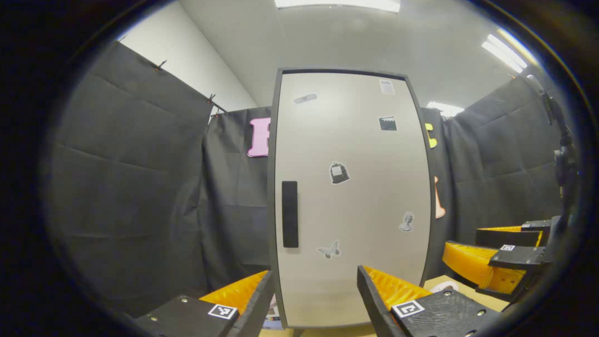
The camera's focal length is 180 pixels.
If you measured from the camera, would point (198, 276) or the clapperboard located at (388, 122) be closer? Answer: the clapperboard located at (388, 122)
So how far away from us is the cabinet door located at (352, 197) in this picture? Give it in inches. Answer: 14 inches
What distance is the bust located at (406, 221) from the camera at? Give it in inches. Answer: 13 inches
How far is point (320, 177) from where the picture was taken? Give it in inches. Answer: 15 inches
